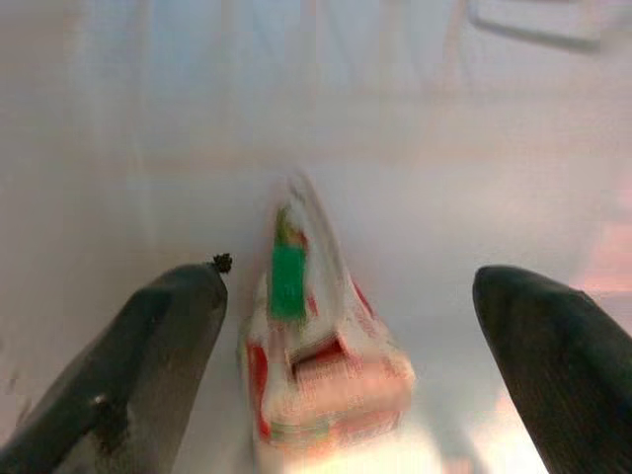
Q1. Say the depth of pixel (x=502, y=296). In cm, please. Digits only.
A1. 8.6

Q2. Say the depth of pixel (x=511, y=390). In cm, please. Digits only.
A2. 8.4

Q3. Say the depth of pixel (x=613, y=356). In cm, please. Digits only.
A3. 6.0

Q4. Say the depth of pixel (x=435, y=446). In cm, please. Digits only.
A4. 17.3

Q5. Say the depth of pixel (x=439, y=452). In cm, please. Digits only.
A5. 17.2

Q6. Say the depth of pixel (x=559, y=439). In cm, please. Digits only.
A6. 6.8

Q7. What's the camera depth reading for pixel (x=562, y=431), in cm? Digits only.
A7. 6.7

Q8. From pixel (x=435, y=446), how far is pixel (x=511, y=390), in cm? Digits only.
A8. 10.7

